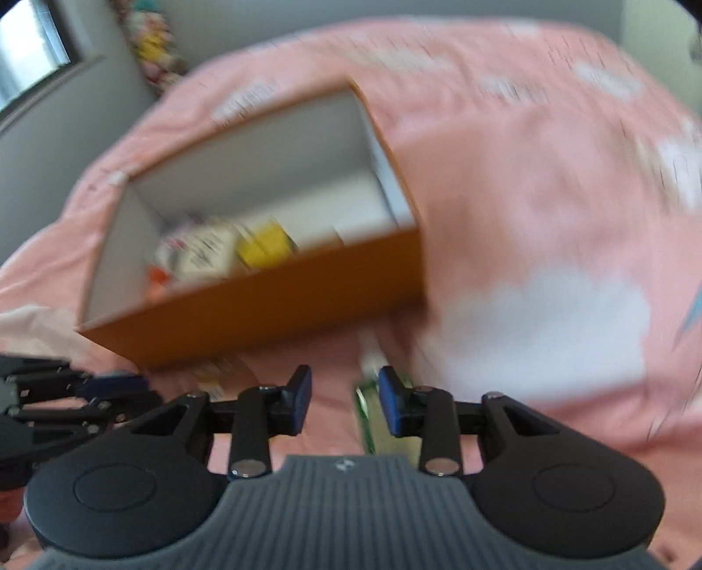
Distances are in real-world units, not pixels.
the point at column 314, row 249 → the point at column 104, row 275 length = 23.4 cm
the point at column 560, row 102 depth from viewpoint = 42.3 cm
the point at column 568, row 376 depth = 16.5 cm
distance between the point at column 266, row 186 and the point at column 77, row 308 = 27.7 cm
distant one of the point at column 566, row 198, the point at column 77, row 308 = The point at column 77, row 308
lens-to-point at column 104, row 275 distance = 25.9 cm
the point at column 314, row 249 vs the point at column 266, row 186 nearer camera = The point at column 314, row 249
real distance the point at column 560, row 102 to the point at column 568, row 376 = 53.7 cm
